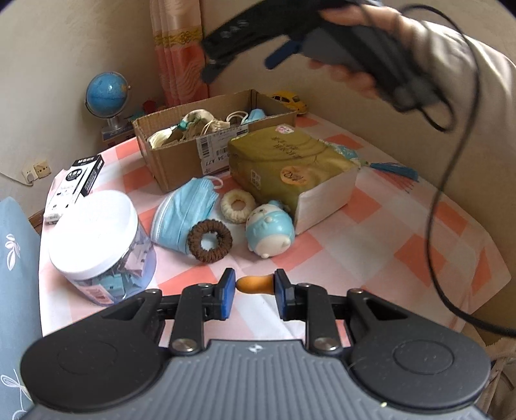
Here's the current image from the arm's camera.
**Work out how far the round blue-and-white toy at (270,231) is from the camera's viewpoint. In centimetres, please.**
I'd estimate 21.1 cm.

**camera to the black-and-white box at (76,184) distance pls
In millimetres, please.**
Its depth is about 309 mm.

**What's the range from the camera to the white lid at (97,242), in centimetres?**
Its depth is about 17.0 cm.

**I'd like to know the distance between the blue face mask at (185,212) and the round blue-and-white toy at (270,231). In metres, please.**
Approximately 0.093 m.

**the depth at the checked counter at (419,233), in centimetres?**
It's 25.0 cm away.

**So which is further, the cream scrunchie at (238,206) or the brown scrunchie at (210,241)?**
The cream scrunchie is more distant.

